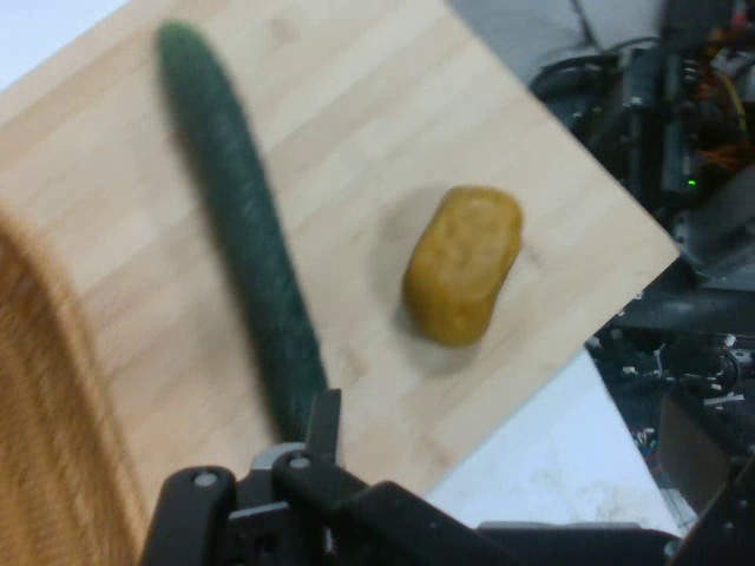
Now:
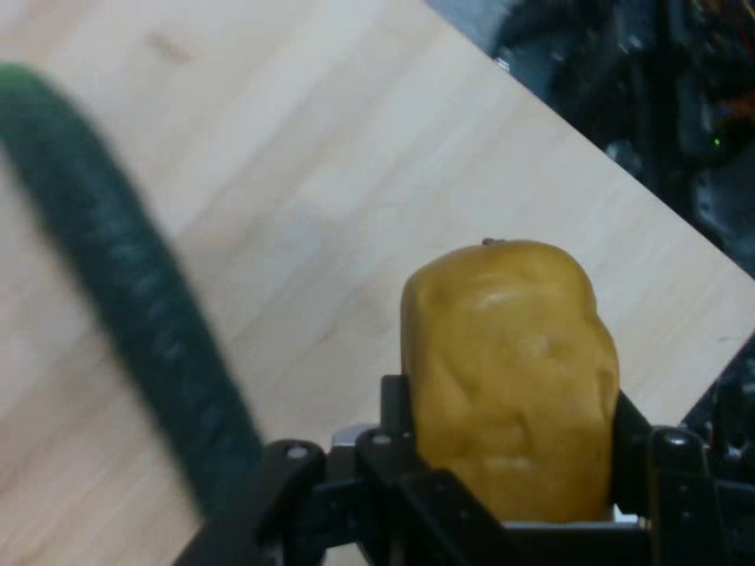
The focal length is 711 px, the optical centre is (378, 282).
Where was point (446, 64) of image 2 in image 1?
[468, 64]
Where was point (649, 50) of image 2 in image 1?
[647, 107]
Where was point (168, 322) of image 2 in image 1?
[256, 195]
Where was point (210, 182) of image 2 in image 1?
[294, 120]
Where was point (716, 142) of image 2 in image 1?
[692, 182]
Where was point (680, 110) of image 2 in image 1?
[666, 157]
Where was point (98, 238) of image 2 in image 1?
[219, 136]
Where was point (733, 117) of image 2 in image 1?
[708, 166]
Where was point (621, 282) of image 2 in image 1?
[571, 226]
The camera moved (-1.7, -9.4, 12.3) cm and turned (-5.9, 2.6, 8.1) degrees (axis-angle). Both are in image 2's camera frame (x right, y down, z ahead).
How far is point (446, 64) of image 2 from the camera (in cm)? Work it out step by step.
Same point in image 1: (468, 64)
Lens distortion: small
Without the rotation = (468, 64) rotated by (5.9, -2.6, -8.1) degrees = (400, -27)
Parallax in y = -27 − 64 = -91 px
Pixels from centre = -27 − 282 = -309 px
Depth = (focal length × move down − pixels from centre × move ahead) ÷ parallax = (711 × (-9.4) − (-309) × 12.3) ÷ (-91) = (-6683.4 − (-3800.7)) ÷ (-91) = -2882.7 ÷ (-91) = 31.7 cm
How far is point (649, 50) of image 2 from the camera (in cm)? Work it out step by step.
Same point in image 1: (647, 107)
Lens distortion: small
Without the rotation = (647, 107) rotated by (5.9, -2.6, -8.1) degrees = (586, -4)
Parallax in x = 586 − 649 = -63 px
Pixels from centre = 586 − 378 = 208 px
Depth = (focal length × move right − pixels from centre × move ahead) ÷ parallax = (711 × (-1.7) − 208 × 12.3) ÷ (-63) = (-1208.7 − 2558.4) ÷ (-63) = -3767.1 ÷ (-63) = 59.8 cm
